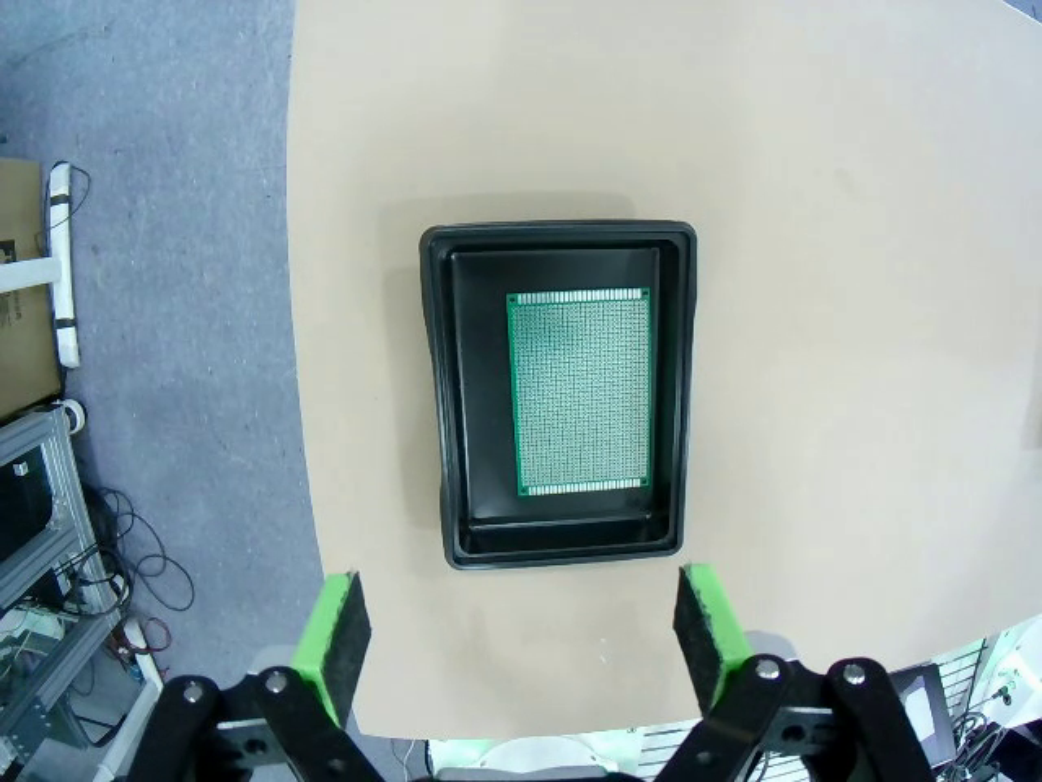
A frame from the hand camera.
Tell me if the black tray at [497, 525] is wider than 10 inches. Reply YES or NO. NO.
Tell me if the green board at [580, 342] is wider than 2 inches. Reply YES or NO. YES.
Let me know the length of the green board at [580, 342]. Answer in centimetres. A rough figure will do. I'd put the green board at [580, 342] at 12 centimetres.
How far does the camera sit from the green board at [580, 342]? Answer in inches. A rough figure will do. Approximately 13 inches.
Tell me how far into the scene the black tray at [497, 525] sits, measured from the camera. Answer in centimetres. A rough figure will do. Roughly 35 centimetres from the viewpoint.
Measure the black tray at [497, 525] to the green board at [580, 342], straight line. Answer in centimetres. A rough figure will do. roughly 12 centimetres
